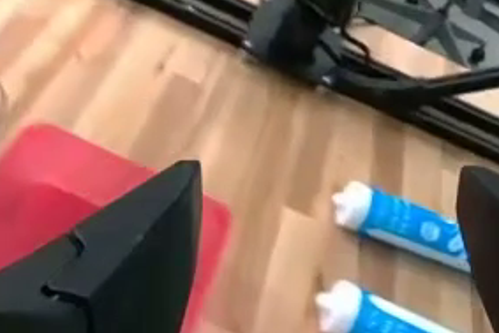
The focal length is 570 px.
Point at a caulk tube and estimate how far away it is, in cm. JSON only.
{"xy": [376, 214], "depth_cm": 57.8}
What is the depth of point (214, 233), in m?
0.503
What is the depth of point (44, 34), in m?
0.620
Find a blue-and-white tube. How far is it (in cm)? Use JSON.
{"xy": [371, 325], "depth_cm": 48.8}
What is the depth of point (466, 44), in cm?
214.5
